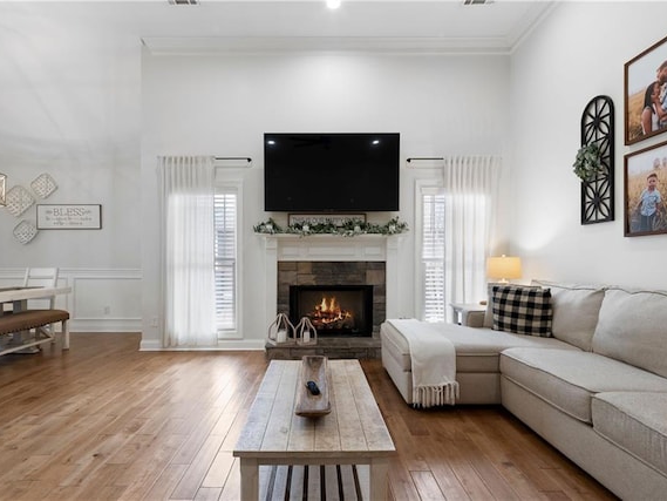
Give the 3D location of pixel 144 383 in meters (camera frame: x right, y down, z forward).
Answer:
(-1.76, 1.24, 3.76)

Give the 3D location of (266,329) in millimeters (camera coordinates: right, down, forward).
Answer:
(-814, 954, 4940)

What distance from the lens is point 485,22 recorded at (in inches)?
182

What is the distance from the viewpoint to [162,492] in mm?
2016

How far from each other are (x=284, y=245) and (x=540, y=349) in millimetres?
2962

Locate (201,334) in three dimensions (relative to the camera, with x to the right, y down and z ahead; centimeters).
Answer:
(-161, 102, 491)

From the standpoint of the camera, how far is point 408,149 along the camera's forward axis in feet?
16.6

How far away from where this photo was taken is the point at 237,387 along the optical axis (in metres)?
3.64

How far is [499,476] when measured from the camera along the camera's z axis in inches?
86.3

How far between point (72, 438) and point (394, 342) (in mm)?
2480

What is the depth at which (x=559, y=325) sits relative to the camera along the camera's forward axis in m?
3.37

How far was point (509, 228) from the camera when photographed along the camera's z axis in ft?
16.7

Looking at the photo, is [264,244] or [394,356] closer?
[394,356]

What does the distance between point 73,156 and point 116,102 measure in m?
1.22

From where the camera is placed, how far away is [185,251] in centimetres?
489

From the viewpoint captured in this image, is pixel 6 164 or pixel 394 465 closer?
pixel 394 465

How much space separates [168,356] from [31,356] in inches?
63.3

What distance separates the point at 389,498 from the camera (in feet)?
6.54

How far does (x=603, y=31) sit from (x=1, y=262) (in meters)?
8.05

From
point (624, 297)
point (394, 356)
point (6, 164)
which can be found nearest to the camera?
point (624, 297)

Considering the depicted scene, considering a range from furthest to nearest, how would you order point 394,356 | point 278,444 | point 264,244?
point 264,244
point 394,356
point 278,444

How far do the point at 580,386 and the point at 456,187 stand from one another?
3.17m

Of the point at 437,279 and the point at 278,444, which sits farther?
the point at 437,279
